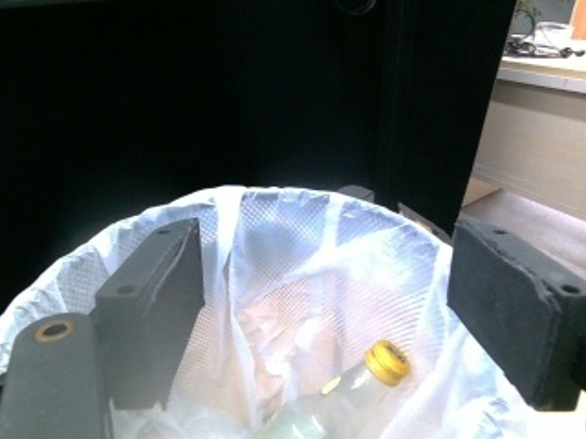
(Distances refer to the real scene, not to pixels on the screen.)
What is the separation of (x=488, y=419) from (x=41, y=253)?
1128mm

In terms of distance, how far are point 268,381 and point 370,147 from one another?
113.2 centimetres

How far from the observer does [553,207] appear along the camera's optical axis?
156.4 centimetres

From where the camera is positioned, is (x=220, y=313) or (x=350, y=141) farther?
(x=350, y=141)

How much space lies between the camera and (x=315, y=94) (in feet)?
3.768

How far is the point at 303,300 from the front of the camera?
32.1 cm

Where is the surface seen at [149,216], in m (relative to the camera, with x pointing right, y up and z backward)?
(-0.098, 0.002, -0.270)

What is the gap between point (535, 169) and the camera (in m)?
1.570

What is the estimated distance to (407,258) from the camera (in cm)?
24.1

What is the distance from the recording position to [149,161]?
3.321 feet

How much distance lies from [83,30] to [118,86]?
130 mm

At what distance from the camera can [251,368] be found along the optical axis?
32.9 centimetres

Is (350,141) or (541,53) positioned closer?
(350,141)

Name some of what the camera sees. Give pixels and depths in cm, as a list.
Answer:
- gold cap (385, 361): 26.5 cm

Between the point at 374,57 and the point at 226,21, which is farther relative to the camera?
the point at 374,57

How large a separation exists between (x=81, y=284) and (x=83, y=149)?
81.8 centimetres

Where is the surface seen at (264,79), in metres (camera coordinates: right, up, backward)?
(-0.075, 0.371, -1.052)

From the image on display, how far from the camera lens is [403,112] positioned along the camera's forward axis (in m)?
1.266
